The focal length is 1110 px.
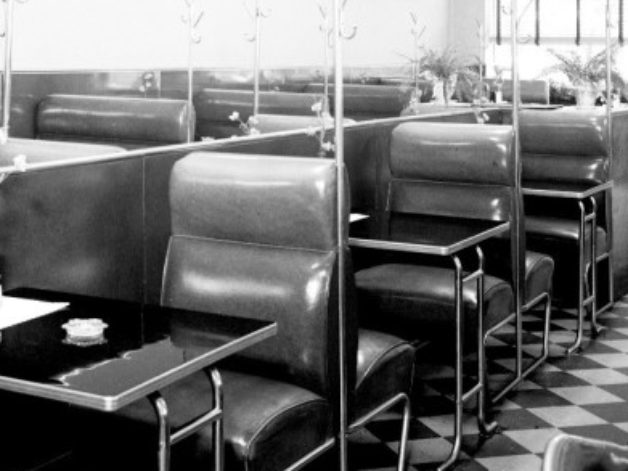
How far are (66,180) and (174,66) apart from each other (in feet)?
17.9

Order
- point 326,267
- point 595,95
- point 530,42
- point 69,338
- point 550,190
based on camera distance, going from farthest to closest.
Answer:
point 530,42 → point 595,95 → point 550,190 → point 326,267 → point 69,338

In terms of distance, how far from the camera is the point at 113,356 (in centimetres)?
239

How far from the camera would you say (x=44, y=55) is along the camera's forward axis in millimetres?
7187

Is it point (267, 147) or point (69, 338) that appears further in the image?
point (267, 147)

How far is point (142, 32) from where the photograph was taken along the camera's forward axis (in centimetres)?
818

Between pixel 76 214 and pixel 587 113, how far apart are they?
3559 mm

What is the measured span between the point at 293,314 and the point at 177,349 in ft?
2.49

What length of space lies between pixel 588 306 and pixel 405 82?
4.03 meters

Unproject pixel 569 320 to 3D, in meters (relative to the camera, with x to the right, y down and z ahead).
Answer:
(1.38, 0.46, 6.24)

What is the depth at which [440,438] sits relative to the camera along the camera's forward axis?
4.35m

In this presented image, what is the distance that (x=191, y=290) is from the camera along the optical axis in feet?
11.1

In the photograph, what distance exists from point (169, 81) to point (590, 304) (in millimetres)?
3775

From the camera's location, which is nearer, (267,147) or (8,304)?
(8,304)

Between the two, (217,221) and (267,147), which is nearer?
(217,221)

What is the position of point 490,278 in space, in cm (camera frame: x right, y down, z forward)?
(73, 18, 472)

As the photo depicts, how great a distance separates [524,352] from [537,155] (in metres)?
1.17

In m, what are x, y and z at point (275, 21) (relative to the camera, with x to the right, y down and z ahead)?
(-0.35, -1.95, 10.02)

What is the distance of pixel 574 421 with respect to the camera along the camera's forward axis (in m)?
4.61

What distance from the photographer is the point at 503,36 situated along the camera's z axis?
1396 cm

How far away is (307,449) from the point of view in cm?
313

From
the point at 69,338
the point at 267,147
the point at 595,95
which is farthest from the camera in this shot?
the point at 595,95

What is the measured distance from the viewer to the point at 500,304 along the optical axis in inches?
183
